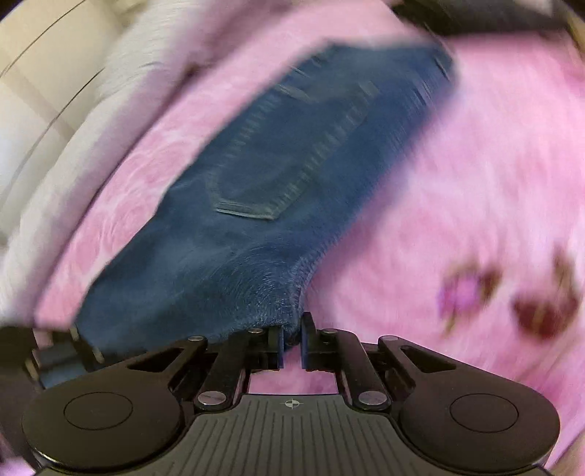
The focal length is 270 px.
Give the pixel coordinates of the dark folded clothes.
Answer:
(475, 14)

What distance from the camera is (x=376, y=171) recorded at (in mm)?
167

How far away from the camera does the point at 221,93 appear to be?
38.4 cm

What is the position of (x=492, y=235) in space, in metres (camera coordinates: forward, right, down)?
(0.137, 0.136, -0.011)

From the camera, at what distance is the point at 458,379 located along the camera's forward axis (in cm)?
5.4

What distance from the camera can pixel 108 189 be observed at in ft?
1.298

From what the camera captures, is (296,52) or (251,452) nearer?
(251,452)

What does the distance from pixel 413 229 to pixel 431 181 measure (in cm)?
4.2

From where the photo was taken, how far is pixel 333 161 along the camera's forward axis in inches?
7.06

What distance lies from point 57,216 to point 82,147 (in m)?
0.145

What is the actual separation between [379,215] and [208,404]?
16.0 cm

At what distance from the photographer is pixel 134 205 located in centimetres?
32.8

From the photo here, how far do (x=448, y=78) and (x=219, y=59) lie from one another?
1.736 ft

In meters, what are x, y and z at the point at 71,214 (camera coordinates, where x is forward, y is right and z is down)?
(0.401, -0.420, -0.076)

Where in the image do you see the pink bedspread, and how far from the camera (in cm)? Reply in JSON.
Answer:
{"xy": [456, 182], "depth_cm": 15.8}

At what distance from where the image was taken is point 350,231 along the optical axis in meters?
0.174

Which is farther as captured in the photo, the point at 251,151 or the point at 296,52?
the point at 296,52

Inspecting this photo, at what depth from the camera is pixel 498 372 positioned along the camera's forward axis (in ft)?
0.343

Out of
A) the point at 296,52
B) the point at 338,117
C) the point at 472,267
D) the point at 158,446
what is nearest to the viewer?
the point at 158,446
